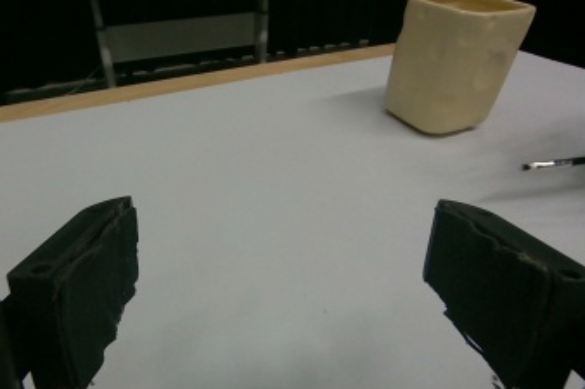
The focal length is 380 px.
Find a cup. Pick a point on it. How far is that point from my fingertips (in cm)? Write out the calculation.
Where the fingertips would meet: at (281, 228), depth ≈ 11.2 cm
Cup: at (462, 35), depth ≈ 30.5 cm
Forward = object depth − fingertip depth = 30.5 − 11.2 = 19.3 cm
Right of the fingertips ≈ 16.8 cm
Down from the fingertips ≈ -14.7 cm
Straight-line distance = √(forward² + right² + down²) = √(19.3² + 16.8² + (-14.7)²) = 29.5 cm
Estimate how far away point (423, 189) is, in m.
0.30
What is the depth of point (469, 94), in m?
0.34
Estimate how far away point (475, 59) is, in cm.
31.4
